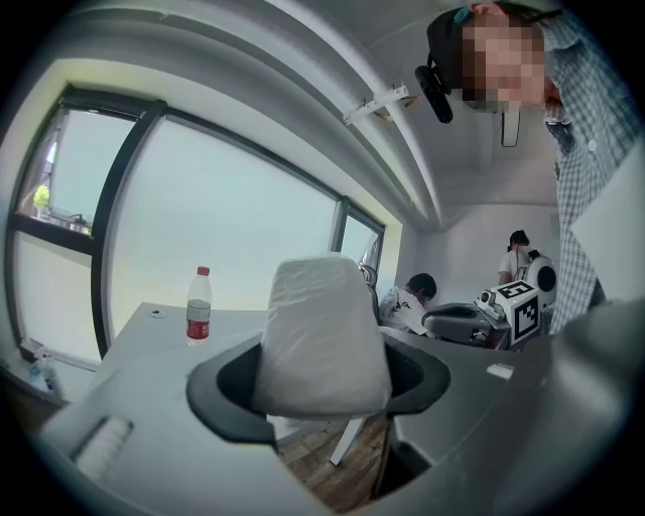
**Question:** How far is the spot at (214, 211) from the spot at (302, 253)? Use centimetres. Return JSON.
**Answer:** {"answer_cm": 75.6}

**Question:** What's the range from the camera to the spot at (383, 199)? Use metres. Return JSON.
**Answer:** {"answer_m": 1.516}

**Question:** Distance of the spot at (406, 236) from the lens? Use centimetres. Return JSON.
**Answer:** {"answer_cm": 209.7}

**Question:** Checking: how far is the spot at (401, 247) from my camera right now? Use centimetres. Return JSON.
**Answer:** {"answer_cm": 197.8}

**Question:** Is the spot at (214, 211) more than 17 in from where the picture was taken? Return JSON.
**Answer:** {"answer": true}

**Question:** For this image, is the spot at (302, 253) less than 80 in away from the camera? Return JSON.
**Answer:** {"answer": true}

